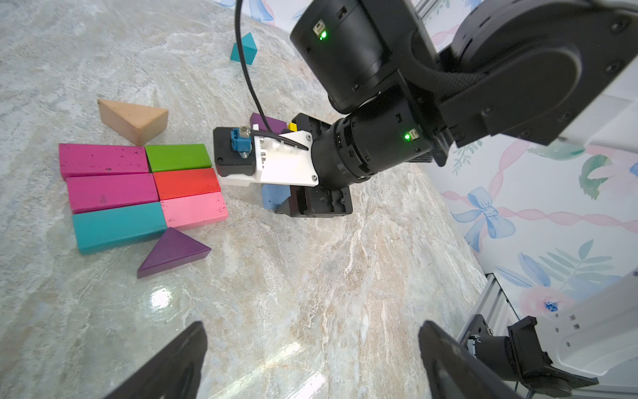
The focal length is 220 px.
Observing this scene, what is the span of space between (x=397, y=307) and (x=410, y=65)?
13.30 inches

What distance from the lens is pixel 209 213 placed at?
0.239 metres

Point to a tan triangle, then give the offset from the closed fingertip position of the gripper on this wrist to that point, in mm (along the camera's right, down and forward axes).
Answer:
(135, 119), offset (-178, -128, 126)

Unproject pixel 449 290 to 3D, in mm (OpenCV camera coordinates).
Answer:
(290, 174, 476)

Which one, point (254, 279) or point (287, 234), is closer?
point (254, 279)

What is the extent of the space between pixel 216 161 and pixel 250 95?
238 millimetres

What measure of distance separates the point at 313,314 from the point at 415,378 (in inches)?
7.61

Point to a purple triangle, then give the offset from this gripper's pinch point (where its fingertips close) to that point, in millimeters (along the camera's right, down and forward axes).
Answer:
(172, 252), offset (-123, -10, 98)

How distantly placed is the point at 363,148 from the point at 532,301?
28.18 inches

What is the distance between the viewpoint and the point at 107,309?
0.584 feet

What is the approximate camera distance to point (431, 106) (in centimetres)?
16.1

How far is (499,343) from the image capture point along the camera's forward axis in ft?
1.260

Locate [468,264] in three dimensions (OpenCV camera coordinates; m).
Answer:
(0.400, 0.148, 0.576)

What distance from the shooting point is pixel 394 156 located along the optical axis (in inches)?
7.07

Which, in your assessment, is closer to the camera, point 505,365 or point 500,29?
point 500,29

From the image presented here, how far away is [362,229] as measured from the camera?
0.394m

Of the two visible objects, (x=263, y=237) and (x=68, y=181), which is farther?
(x=263, y=237)

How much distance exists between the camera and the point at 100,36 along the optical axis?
0.267 metres

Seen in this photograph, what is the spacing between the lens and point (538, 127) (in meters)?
0.137
